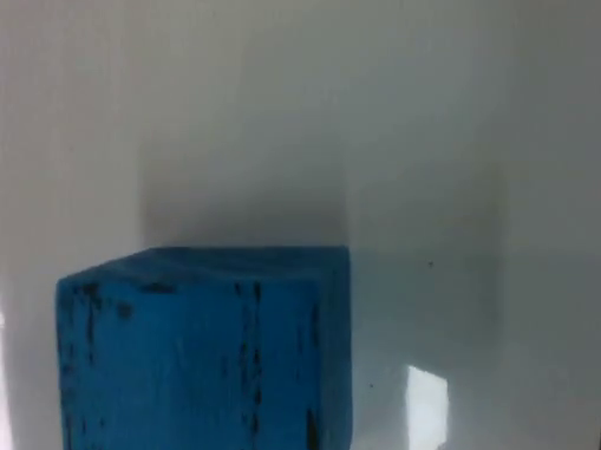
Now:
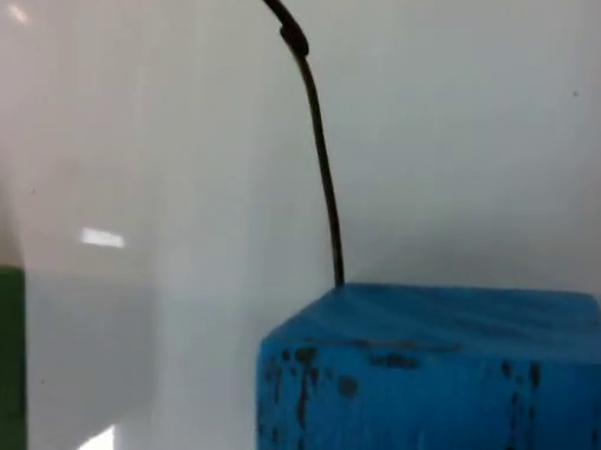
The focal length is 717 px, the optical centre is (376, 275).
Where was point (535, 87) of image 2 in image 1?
[71, 135]
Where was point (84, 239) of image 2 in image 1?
out of view
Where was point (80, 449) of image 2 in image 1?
out of view
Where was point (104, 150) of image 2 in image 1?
out of view
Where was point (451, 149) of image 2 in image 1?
[18, 185]
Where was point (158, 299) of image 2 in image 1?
out of view
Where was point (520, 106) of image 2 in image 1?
[62, 150]
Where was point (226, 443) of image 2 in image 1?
out of view
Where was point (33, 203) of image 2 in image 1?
out of view
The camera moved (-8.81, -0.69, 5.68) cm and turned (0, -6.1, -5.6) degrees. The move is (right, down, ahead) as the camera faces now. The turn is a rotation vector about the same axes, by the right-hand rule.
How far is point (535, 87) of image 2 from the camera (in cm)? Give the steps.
Match in image 1: (71, 135)
Lens distortion: small
Without the rotation = (71, 135) rotated by (0, 6.1, 5.6) degrees = (172, 116)
Shift in x = 172 - 535 = -363 px
Pixels from centre = 172 - 376 = -204 px
Depth = (focal length × move right - pixels from centre × move ahead) / shift = (717 × (-8.81) - (-204) × 5.68) / (-363) = (-6316.77 - (-1158.72)) / (-363) = -5158.05 / (-363) = 14.2 cm
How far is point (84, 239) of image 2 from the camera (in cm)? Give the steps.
Match in image 1: out of view, so can't triangulate
Estimated depth ≈ 16.8 cm
